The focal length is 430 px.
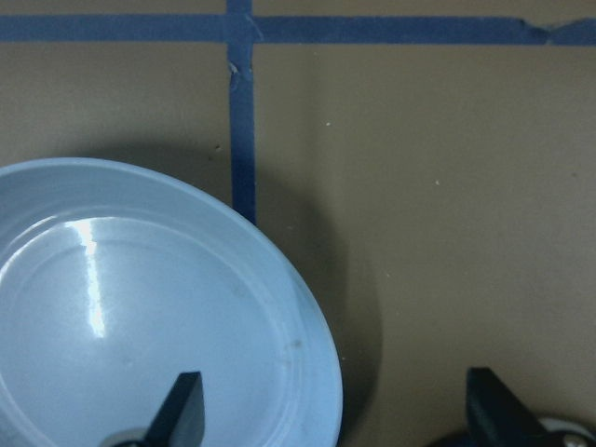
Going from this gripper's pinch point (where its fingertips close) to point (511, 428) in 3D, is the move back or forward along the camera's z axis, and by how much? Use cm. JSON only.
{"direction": "back", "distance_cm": 4.6}

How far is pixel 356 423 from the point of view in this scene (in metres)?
0.205

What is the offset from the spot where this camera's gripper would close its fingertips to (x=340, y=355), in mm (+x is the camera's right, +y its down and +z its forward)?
(6, 1, 36)

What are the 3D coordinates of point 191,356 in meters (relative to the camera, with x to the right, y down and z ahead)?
(-0.049, 0.060, 0.198)

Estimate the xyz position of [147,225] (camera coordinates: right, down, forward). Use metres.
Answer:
(-0.062, 0.000, 0.178)

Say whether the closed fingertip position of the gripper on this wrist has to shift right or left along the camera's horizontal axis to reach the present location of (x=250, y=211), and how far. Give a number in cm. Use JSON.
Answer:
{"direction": "left", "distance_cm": 3.3}

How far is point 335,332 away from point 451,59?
12.2 cm

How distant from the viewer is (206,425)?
0.207 m

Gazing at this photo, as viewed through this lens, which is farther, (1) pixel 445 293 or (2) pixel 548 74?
(1) pixel 445 293

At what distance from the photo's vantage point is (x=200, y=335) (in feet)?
0.641

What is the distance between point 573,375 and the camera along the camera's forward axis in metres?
0.192

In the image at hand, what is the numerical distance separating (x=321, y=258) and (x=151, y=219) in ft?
0.237

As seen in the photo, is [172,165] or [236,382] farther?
[236,382]

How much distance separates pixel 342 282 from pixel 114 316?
0.104 meters

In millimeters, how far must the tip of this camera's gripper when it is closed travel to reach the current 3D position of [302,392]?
35

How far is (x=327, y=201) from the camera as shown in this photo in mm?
179

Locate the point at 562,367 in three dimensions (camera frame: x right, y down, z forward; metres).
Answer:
(0.117, 0.063, 0.192)

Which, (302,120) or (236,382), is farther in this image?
(236,382)

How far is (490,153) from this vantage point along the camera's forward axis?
0.170 m

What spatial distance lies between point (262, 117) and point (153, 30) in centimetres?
5.3

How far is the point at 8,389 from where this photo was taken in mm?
208

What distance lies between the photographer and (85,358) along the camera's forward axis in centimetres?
20.2

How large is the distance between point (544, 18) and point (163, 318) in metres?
0.194

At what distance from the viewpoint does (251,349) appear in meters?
0.195

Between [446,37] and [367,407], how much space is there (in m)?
0.162
